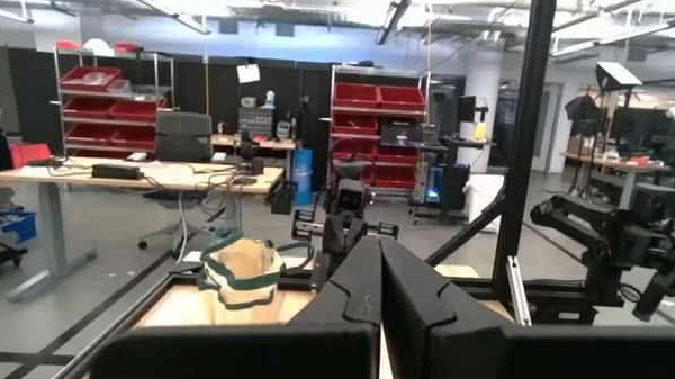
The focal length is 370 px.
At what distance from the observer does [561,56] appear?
16.729 ft

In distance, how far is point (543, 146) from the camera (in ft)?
17.729

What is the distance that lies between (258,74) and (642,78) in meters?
5.240

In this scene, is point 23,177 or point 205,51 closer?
point 23,177

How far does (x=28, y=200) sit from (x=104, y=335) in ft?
13.190

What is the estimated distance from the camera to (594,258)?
2.627 feet

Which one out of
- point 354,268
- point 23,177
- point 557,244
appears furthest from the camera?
point 557,244

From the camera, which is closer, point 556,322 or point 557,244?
point 556,322

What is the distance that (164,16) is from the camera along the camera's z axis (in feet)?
16.731

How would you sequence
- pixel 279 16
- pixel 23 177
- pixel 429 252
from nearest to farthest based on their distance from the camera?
pixel 23 177 → pixel 429 252 → pixel 279 16

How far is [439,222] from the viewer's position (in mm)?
4253

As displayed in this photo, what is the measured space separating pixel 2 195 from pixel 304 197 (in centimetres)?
280.3

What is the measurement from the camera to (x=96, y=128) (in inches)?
185.26

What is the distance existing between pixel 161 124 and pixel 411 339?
3.558 metres

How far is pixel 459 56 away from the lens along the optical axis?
500.0 cm

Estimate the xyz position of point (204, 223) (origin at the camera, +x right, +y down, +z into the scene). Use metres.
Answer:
(-1.251, 0.319, 3.444)

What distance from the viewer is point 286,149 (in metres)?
4.547

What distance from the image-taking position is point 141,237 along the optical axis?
331.5 centimetres

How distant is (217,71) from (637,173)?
573.7 centimetres

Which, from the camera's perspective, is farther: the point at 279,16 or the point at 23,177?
the point at 279,16

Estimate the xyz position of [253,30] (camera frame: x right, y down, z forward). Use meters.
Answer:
(-1.180, -2.236, 5.169)

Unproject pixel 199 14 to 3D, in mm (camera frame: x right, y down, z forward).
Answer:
(-1863, -2374, 4965)

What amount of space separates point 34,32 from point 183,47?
2056 millimetres
